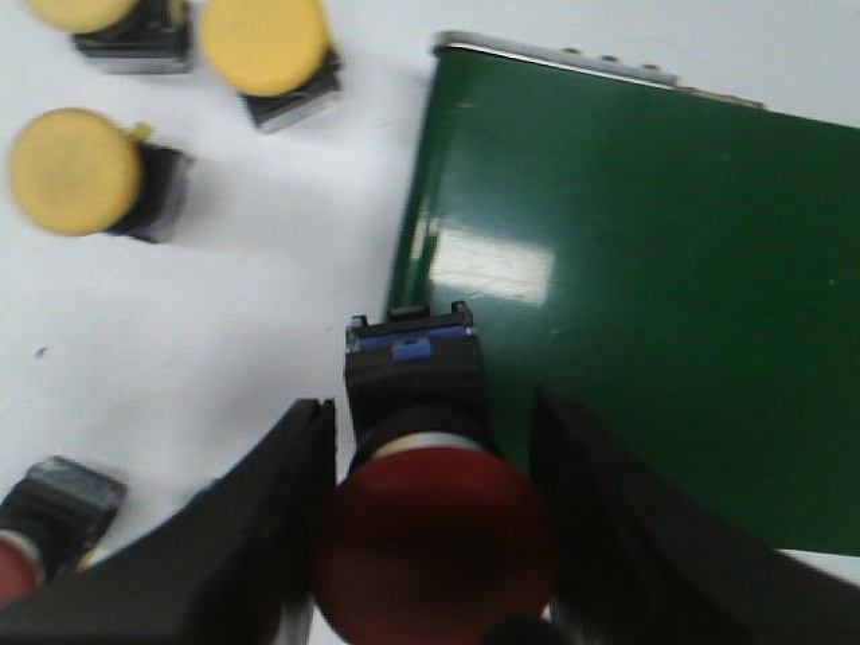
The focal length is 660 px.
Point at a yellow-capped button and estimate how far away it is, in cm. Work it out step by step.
Position in the image: (75, 168)
Edges: (75, 109), (75, 234)
Apparent size = 234 - 109 = 125 px
Physical size ≈ 3.7 cm
Depth = focal length × physical size / apparent size = 660 × 3.7 / 125 = 19.5 cm
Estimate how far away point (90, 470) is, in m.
0.28
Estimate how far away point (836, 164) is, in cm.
22.4
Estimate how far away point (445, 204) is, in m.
0.21
